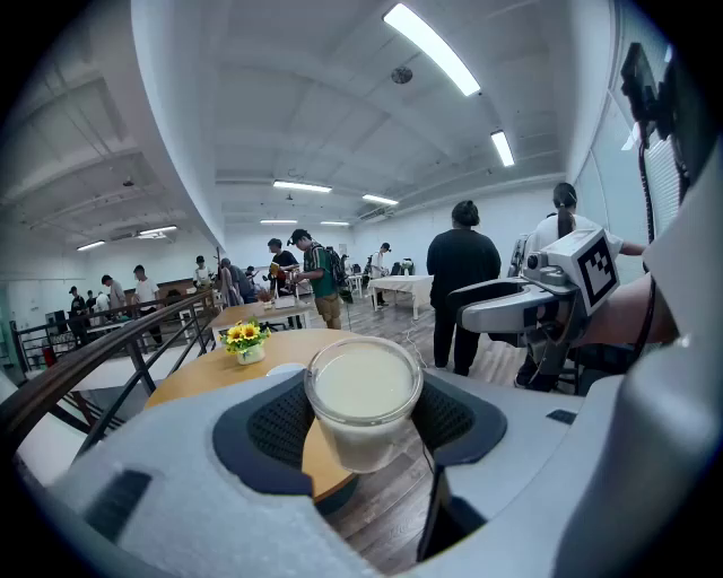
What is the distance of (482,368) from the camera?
1.441 metres

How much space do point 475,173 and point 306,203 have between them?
5023mm

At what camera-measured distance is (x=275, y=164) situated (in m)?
3.020

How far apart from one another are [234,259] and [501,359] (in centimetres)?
721.0

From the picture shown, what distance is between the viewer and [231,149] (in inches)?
85.06

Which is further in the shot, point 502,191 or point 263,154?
point 502,191

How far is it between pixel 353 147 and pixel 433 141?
1.786 meters

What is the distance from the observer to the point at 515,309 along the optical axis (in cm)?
12.0

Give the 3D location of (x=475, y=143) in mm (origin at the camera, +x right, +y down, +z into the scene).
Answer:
(2626, -3359, 2828)

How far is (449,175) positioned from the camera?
3905 mm

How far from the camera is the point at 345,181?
4.347m

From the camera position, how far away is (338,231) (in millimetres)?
6419

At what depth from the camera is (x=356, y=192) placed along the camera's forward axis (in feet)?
15.862

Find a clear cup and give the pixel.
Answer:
(364, 399)

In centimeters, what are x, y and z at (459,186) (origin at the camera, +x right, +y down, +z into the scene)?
(262.9, -274.4, 387.4)

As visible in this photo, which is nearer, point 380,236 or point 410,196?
point 410,196

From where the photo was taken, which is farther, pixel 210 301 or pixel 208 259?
pixel 208 259

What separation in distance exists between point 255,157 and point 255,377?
4.060 meters
